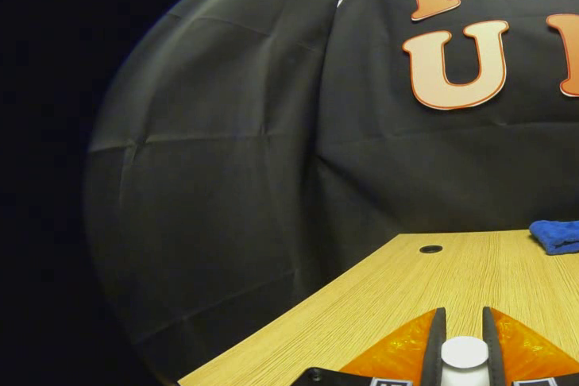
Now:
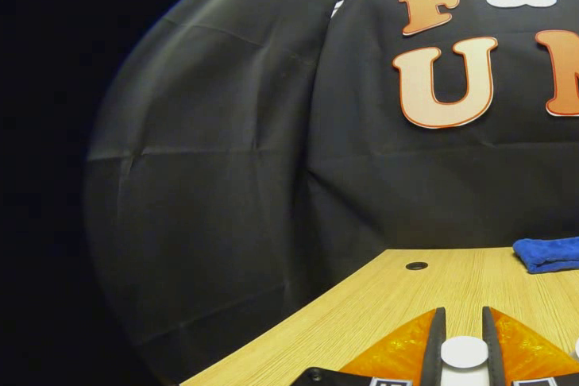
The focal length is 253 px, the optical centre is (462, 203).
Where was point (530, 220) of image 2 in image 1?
[547, 202]
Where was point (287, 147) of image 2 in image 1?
[296, 132]
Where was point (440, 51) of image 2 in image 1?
[450, 34]
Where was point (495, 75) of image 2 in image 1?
[507, 57]
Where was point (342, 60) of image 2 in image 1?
[351, 46]
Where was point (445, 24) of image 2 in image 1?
[454, 9]
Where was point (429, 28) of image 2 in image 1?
[438, 14]
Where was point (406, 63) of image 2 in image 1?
[416, 47]
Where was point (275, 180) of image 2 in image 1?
[284, 165]
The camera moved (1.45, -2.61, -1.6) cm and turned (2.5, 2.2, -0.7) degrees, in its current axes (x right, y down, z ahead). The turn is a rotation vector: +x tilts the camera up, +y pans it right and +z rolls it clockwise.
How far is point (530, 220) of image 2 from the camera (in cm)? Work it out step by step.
Same point in image 1: (547, 202)
Lens distortion: small
Corrected for the turn = (547, 202) rotated by (-2.5, -2.2, 0.7) degrees = (536, 214)
Shift in x = 536 - 530 = 6 px, too small to triangulate
Depth: about 71.0 cm
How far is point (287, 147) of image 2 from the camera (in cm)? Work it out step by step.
Same point in image 1: (296, 132)
Lens distortion: too large to triangulate
Depth: about 58.6 cm
